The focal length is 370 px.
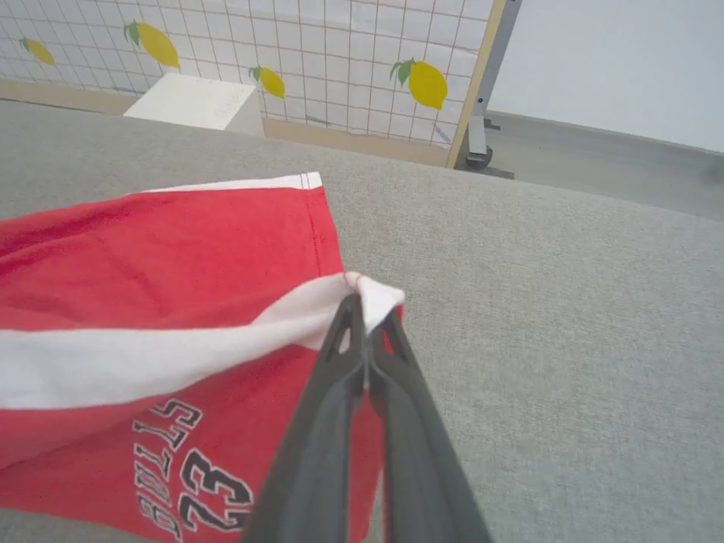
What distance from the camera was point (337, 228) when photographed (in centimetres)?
28.6

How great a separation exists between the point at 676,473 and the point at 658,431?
0.87 inches

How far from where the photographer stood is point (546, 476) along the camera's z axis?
191mm

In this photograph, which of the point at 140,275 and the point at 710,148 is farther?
the point at 710,148

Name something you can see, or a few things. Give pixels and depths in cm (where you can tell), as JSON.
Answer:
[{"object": "lemon-patterned grid panel", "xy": [292, 52], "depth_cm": 74.6}, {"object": "red jersey", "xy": [187, 467]}]

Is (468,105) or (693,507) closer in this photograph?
(693,507)

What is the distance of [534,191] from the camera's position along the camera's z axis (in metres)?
0.344

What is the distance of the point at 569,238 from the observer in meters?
0.300

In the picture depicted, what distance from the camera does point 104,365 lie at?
6.42 inches

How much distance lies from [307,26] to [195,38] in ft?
0.829

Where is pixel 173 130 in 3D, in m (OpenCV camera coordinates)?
(-0.186, -0.139, 0.359)

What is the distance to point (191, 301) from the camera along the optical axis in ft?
0.729

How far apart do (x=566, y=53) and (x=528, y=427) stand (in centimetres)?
88.4

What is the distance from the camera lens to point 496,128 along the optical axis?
38.28 inches

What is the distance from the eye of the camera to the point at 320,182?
1.021 ft

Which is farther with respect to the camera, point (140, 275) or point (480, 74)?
point (480, 74)

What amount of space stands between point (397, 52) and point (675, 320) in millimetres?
653

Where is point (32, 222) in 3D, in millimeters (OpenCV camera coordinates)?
(-227, -34, 245)
